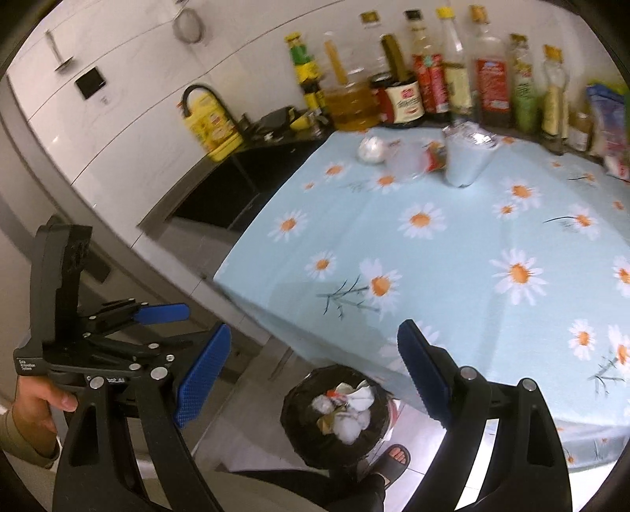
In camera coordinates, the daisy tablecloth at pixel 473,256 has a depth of 20.9 cm.
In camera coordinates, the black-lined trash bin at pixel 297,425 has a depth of 49.3 cm.
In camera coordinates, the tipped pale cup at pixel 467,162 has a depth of 22.4 cm.
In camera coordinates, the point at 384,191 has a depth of 31.9 cm.
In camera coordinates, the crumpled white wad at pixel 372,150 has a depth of 34.1 cm.
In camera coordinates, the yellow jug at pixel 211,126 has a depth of 66.0 cm.
